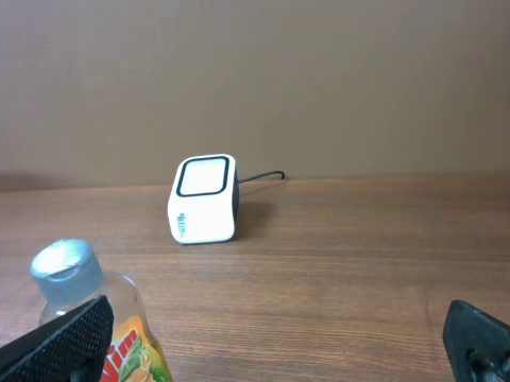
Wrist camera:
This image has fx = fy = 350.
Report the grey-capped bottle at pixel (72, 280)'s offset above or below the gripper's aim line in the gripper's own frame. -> down 4.2 cm
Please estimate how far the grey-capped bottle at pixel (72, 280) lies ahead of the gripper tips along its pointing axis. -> 6.5 cm
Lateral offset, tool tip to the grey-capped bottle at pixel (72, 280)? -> left 10.4 cm
